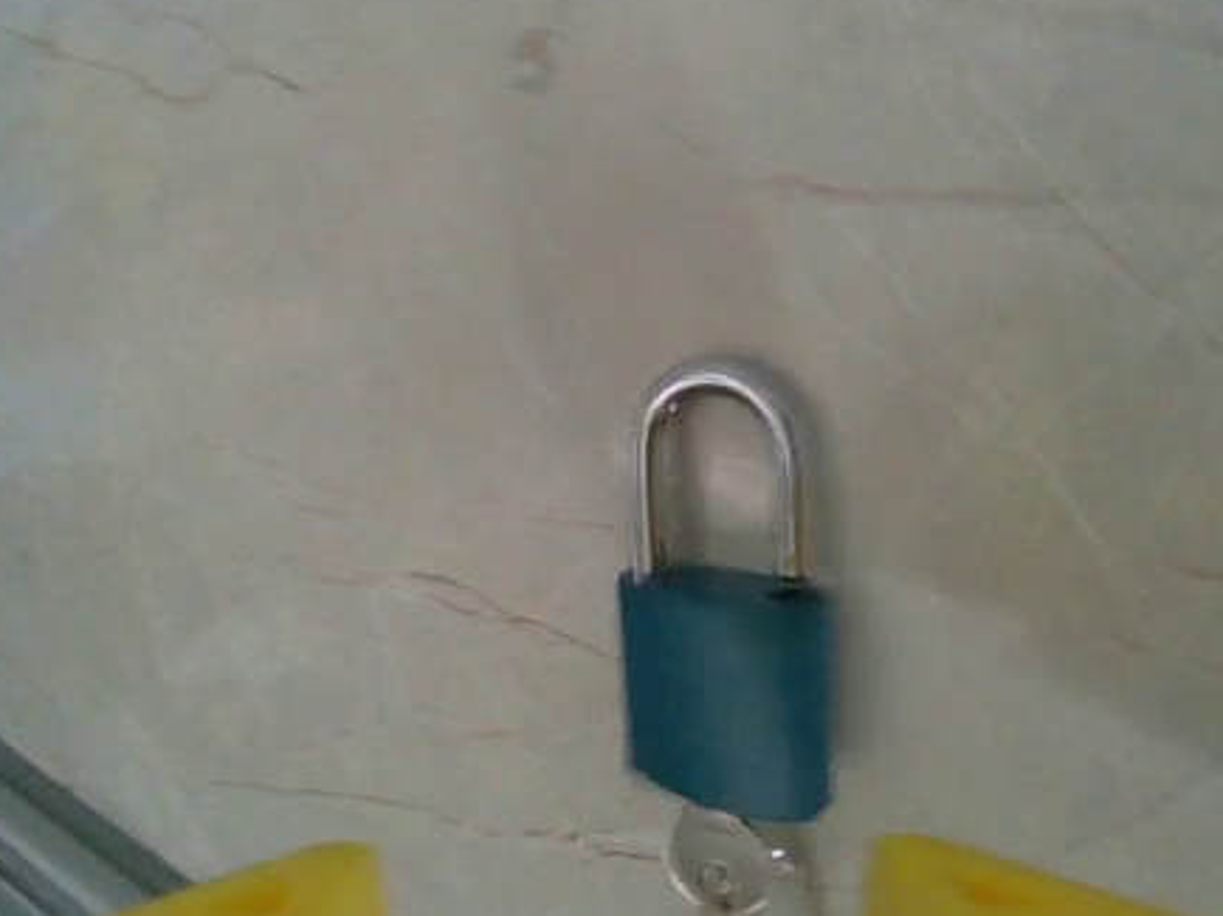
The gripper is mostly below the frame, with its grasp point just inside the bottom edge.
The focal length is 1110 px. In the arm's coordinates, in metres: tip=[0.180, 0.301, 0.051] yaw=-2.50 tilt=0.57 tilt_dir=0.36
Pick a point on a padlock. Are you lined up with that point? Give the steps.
Padlock: pixel (728, 689)
Spot straight below the gripper: (775, 727)
Error right in the image ≈ -0.005 m
Error up in the image ≈ 0.003 m
Image right, in the arm's axes = (cos(yaw), sin(yaw)) = (cos(-2.50), sin(-2.50)) = (-0.801, -0.598)
Image up, in the arm's axes = (-sin(yaw), cos(yaw)) = (0.598, -0.801)
Move = error right × image right + error up × image up = -0.005 × (-0.801, -0.598) + 0.003 × (0.598, -0.801) = (0.006, 0.001) m
Goal = tip + move = (0.180, 0.301) + (0.006, 0.001) = (0.186, 0.302) m
Distance to move = √(0.006² + 0.001²) = 0.006 m
Lined up (within 0.02 m)? 0.006 < 0.02, so yes
